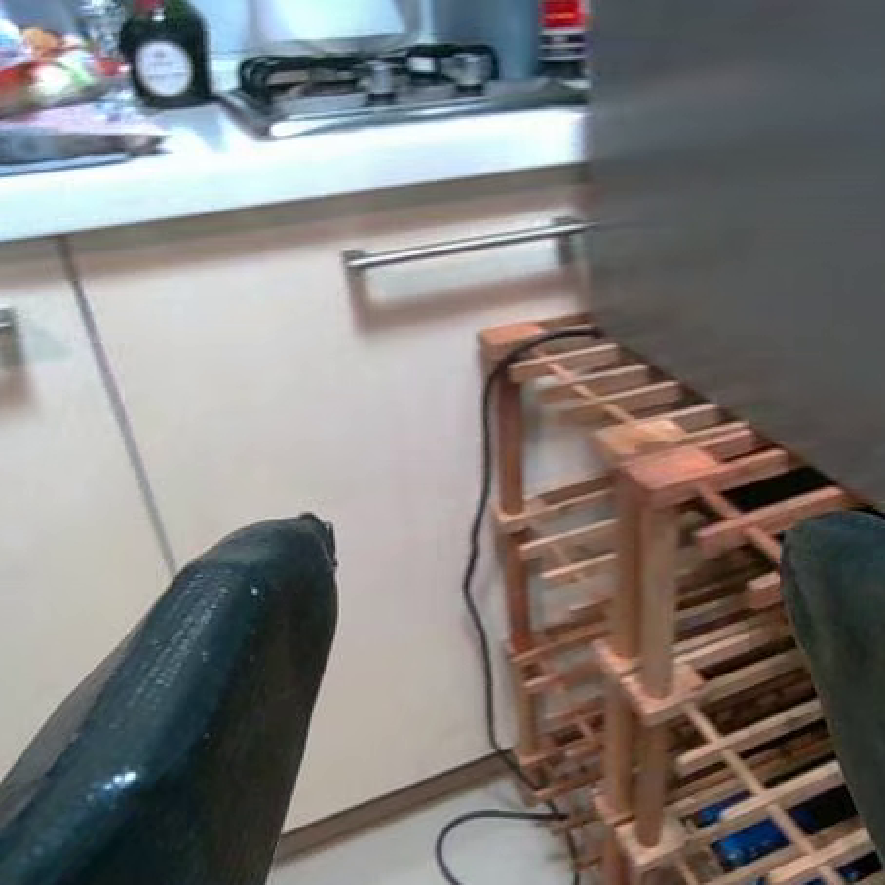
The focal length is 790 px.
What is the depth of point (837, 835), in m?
0.459
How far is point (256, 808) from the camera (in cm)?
7.2
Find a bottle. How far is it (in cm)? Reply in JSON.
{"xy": [162, 39], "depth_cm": 87.8}
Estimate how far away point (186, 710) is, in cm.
6.1
